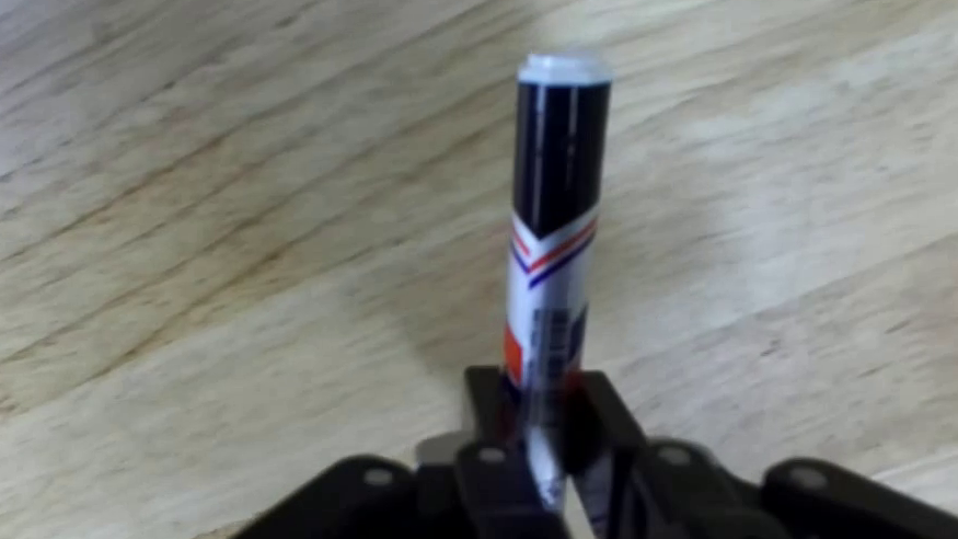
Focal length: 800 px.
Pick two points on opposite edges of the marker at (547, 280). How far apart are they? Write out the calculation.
True size: about 1.4 cm
Opposite edges: (508, 278), (586, 282)
Apparent size = sqrt((586 - 508)^2 + (282 - 278)^2) = 78 px
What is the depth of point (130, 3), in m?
0.17
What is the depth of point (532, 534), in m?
0.10
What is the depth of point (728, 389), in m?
0.19
